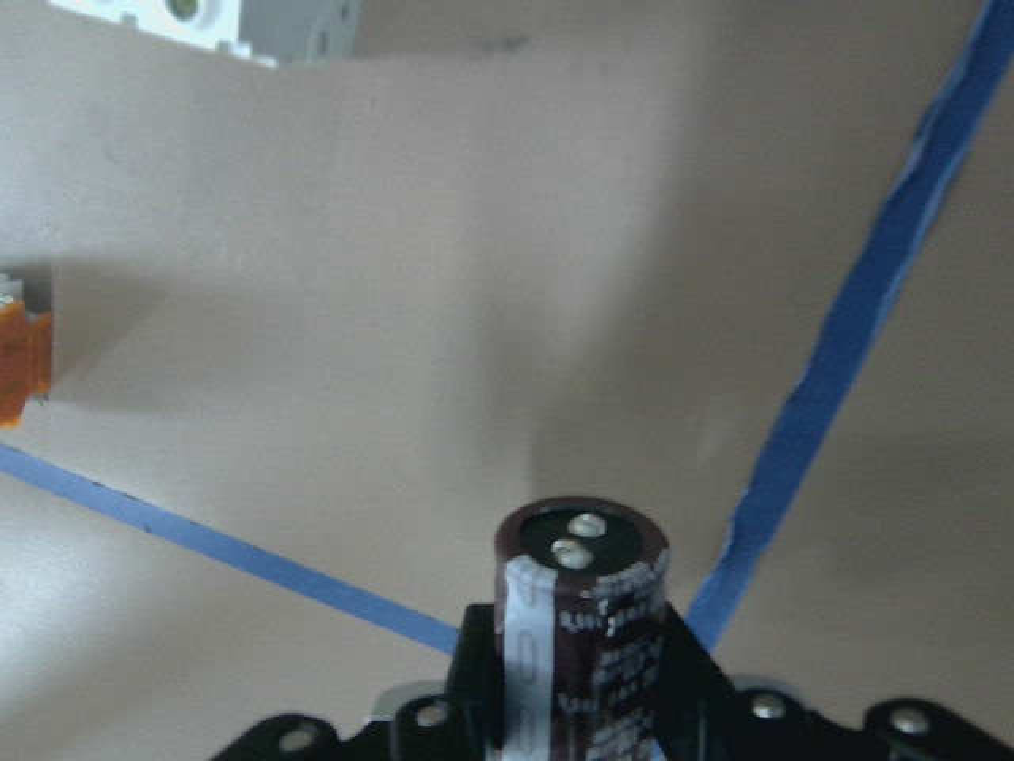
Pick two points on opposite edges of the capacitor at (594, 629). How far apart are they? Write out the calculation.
Physical span ≈ 2.8 cm
Edges: (496, 629), (663, 629)
Span in the image = 663 − 496 = 167 px
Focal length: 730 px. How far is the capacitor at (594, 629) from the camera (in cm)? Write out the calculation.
Distance = focal length × physical span / span in the image = 730 × 2.8 / 167 = 12.2 cm
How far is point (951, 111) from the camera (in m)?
0.13
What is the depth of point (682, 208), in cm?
14.7
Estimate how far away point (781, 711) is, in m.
0.11
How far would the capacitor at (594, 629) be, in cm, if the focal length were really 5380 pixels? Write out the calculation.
Distance = focal length × physical span / span in the image = 5380 × 2.8 / 167 = 90.2 cm
